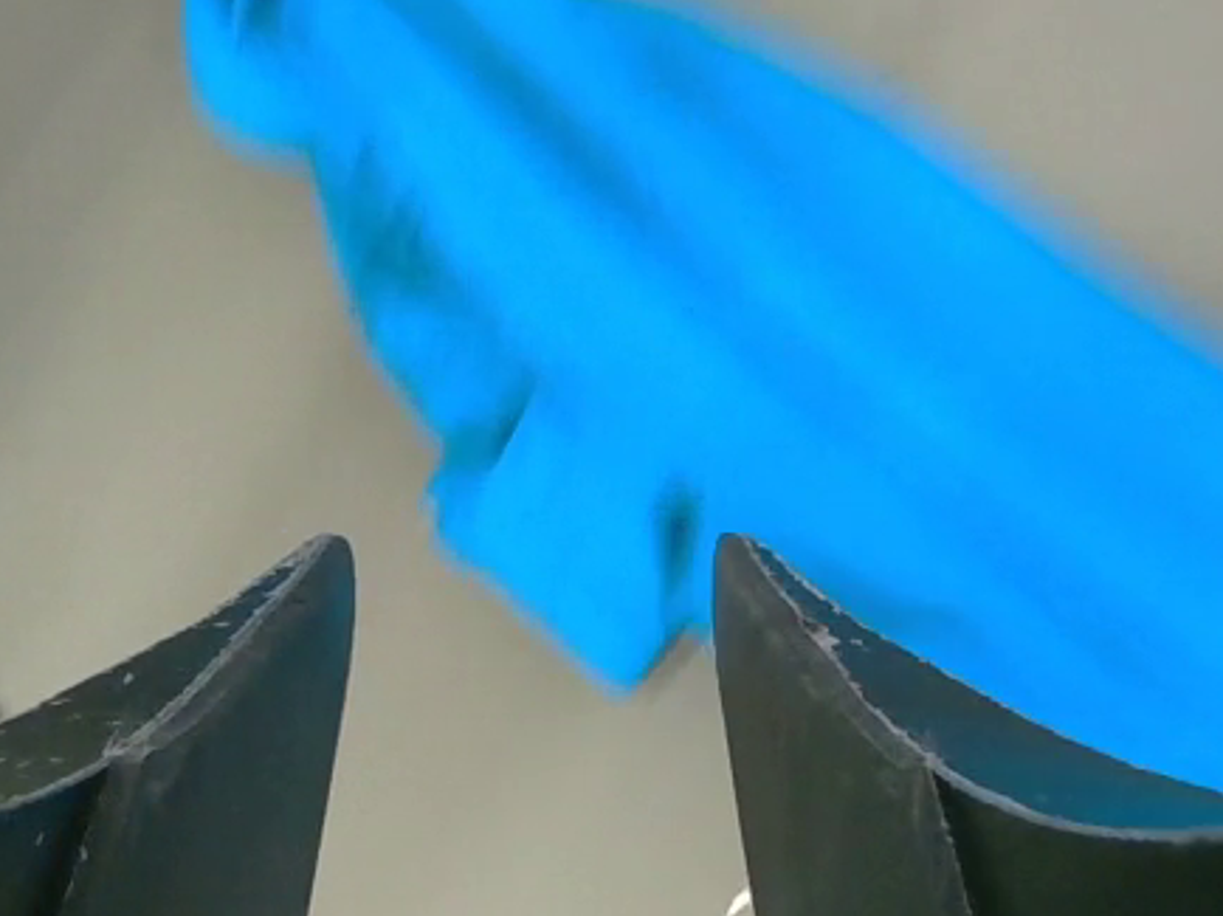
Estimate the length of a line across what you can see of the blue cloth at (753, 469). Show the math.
True size ≈ 17.0 cm
Opposite edges: (645, 679), (923, 141)
Size in pixels = √((923 − 645)² + (679 − 141)²) = 606 px
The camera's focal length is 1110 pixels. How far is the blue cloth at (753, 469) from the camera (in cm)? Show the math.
Distance from the camera = focal length × true size / size in pixels = 1110 × 17.0 / 606 = 31.1 cm
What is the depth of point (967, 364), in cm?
29.7
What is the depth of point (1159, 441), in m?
0.283
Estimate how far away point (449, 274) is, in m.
0.334
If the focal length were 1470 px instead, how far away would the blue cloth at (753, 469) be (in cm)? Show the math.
Distance from the camera = focal length × true size / size in pixels = 1470 × 17.0 / 606 = 41.2 cm
